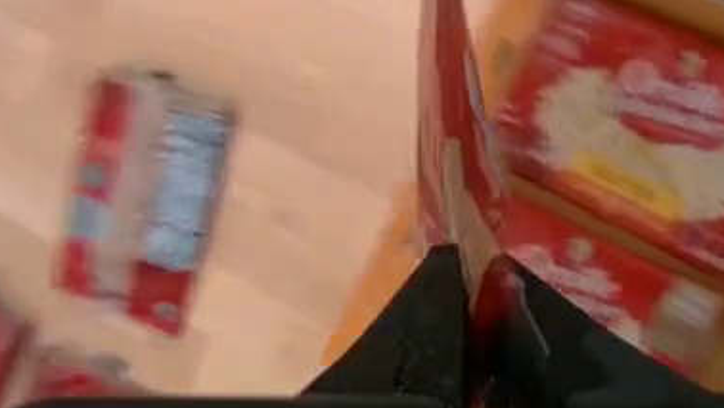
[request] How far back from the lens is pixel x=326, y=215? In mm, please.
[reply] approximately 394 millimeters
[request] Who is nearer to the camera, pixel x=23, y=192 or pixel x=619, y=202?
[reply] pixel x=619, y=202
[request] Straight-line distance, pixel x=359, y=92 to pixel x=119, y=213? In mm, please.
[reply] approximately 183 millimeters
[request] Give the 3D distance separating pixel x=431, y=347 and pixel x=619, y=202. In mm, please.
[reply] approximately 278 millimeters
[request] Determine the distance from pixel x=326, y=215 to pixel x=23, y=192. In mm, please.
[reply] approximately 238 millimeters
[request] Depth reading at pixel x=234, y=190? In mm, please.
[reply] approximately 413 millimeters
